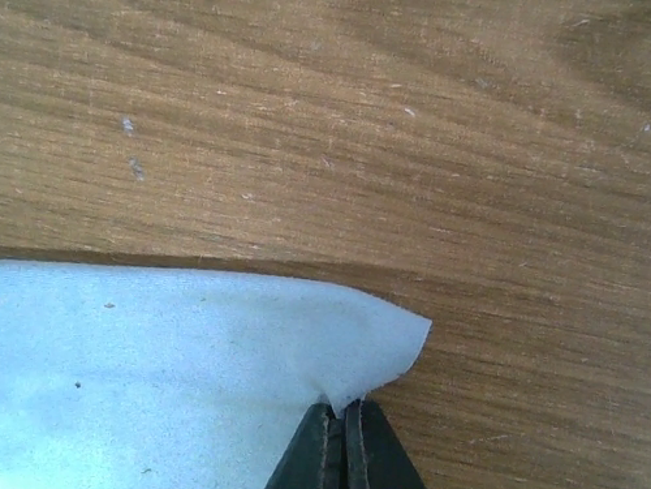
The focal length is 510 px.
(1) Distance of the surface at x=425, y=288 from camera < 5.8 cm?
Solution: no
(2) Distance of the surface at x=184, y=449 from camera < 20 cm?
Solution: yes
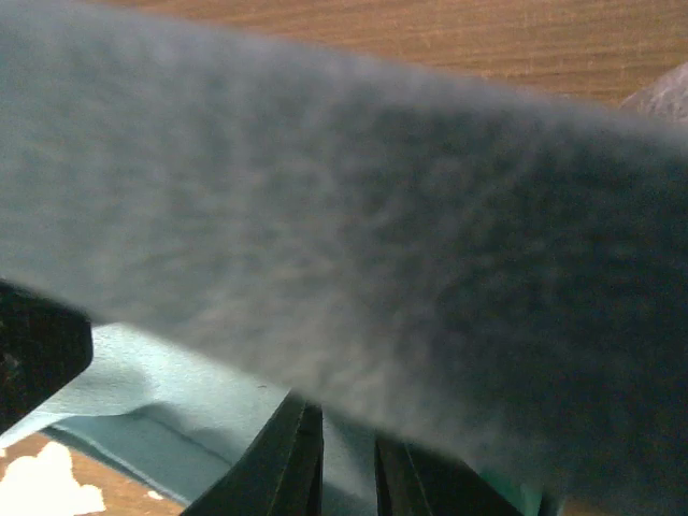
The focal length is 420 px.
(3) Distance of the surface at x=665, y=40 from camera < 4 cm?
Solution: no
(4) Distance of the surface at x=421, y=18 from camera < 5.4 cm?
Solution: no
